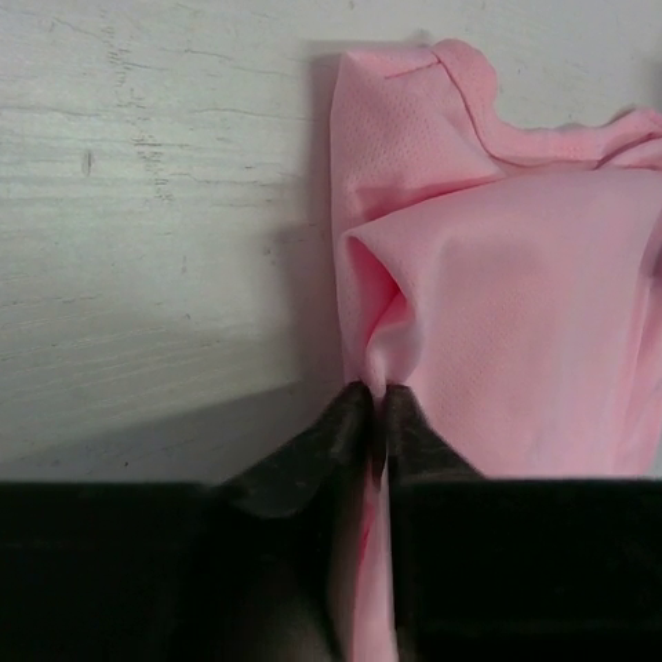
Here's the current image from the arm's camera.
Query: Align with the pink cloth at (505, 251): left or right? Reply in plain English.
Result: To grasp the pink cloth, the jaws have to slide right.
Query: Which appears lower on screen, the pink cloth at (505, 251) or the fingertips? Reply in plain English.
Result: In the image, the fingertips appear lower than the pink cloth at (505, 251).
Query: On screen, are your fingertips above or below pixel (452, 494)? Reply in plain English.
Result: The fingertips appear above pixel (452, 494) in the image.
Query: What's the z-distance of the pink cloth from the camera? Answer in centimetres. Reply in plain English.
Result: The photo places the pink cloth at a depth of 17.6 centimeters.
